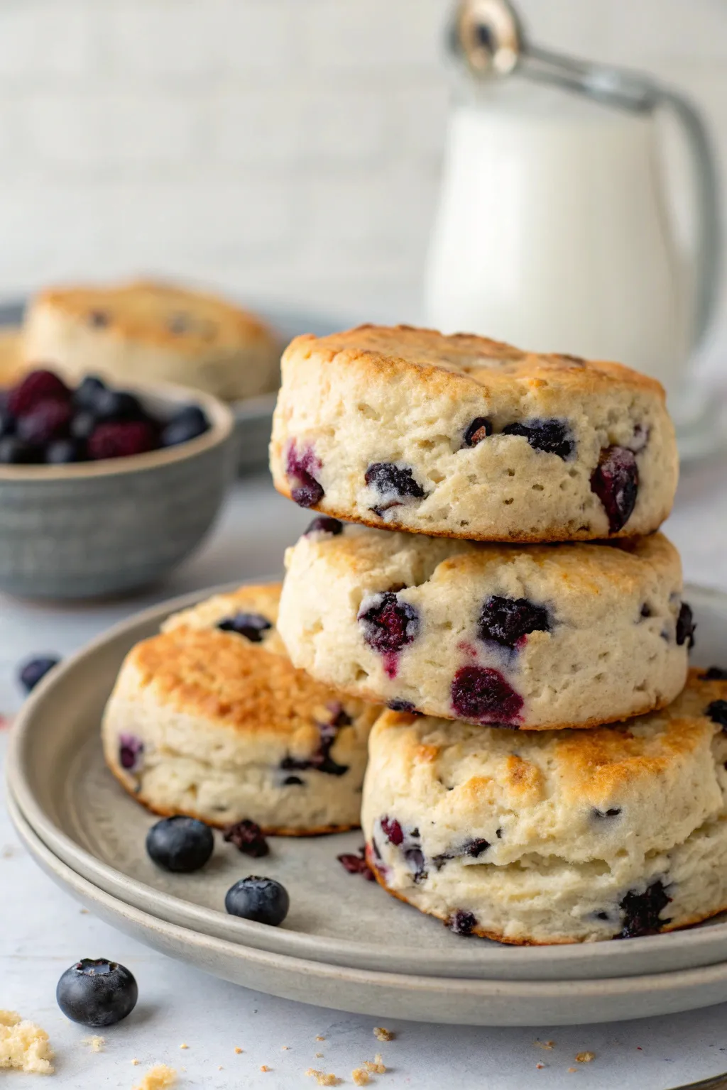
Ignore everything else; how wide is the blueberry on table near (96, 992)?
1.4 centimeters
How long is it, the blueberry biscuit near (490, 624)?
7.2 centimeters
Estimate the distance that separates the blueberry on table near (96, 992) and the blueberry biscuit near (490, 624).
9.1 centimeters
